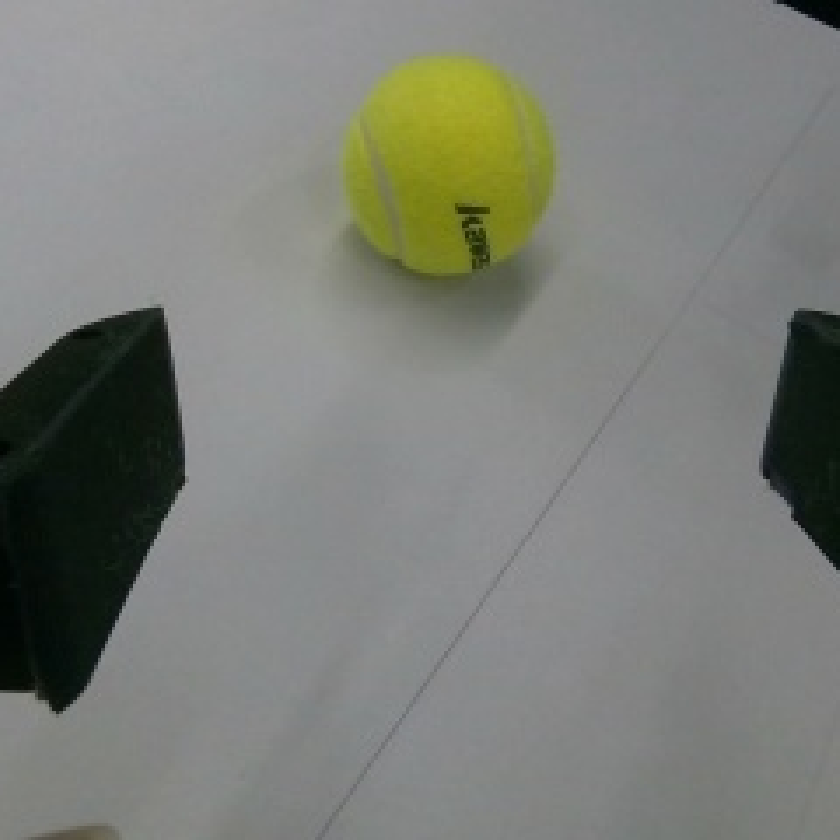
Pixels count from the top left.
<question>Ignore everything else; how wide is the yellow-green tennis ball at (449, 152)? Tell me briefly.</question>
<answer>About 62 mm, judging by the image.</answer>
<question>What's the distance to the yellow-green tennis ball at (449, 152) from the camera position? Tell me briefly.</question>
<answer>About 214 mm.</answer>
